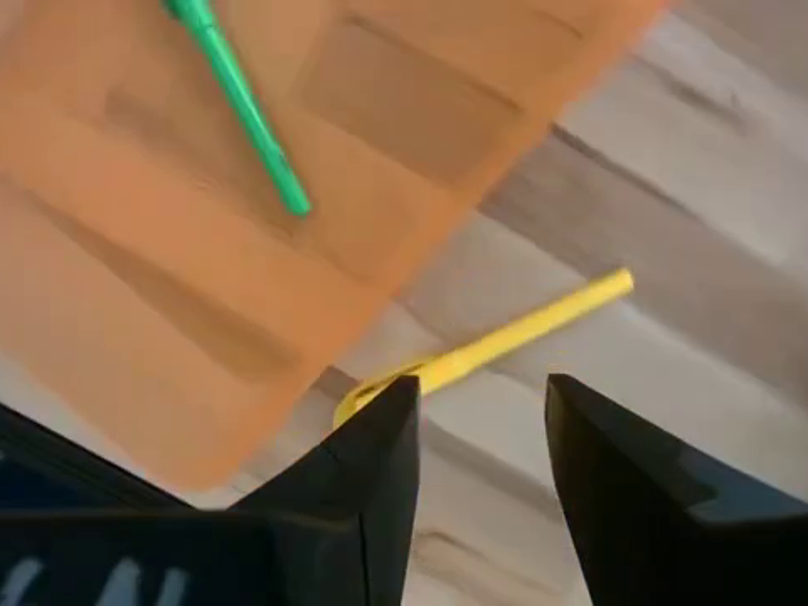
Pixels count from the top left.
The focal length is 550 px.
<question>left or right of the gripper, the bright green pen?</question>
<answer>Left.</answer>
<question>How far forward along the gripper's pointing direction does the bright green pen sit relative to the gripper's fingertips?</question>
<answer>131 mm.</answer>
